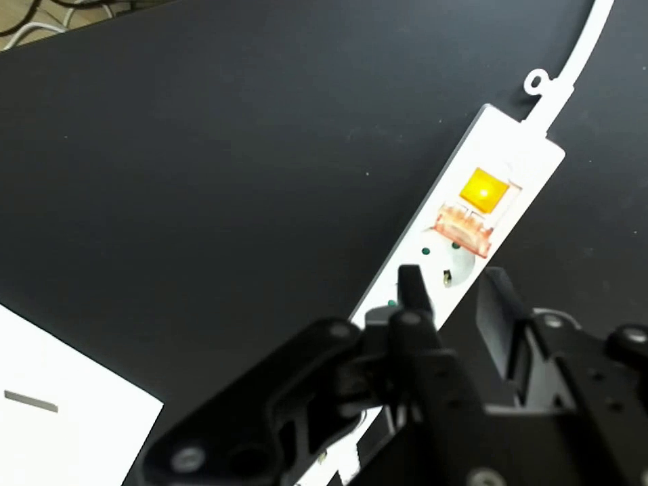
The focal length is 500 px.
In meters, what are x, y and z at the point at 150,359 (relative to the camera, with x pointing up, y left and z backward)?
(-0.095, 0.140, -0.417)

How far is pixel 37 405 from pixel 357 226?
337 mm

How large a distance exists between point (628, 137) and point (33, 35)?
1.282 feet

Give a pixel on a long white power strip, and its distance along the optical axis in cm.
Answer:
(424, 230), 30.2 cm

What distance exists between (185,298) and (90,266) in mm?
80

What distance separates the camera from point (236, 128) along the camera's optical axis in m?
0.34

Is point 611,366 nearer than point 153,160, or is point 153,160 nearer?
point 611,366

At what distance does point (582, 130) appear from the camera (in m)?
0.28

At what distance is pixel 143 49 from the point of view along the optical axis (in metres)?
0.34

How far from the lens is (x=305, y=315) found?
0.37 meters

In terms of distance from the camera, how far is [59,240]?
1.317 ft

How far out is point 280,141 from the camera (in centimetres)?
33.2

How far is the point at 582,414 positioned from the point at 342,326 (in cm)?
5.6

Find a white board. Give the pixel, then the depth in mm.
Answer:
(28, 358), 445 mm

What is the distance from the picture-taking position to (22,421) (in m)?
0.47

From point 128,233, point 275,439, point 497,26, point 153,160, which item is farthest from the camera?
point 128,233

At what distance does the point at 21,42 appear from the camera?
35.9cm

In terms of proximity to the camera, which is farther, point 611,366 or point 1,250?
point 1,250

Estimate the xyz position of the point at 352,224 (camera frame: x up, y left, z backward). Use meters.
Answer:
(0.013, -0.020, -0.338)
